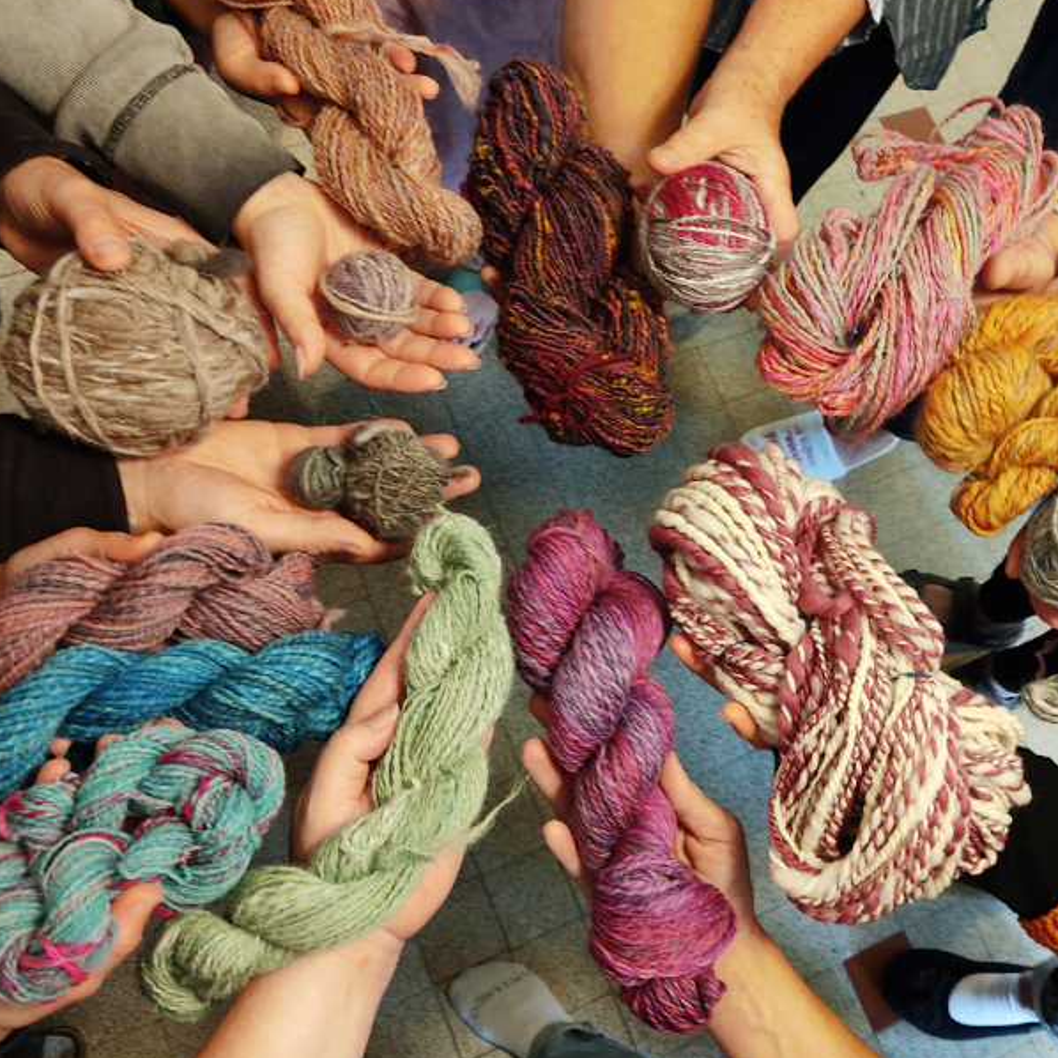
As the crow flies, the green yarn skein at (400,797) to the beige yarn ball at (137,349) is 260 millimetres.
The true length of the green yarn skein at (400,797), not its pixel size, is 261 millimetres.
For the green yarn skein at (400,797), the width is 50 millimetres.
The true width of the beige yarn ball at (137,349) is 131 millimetres.
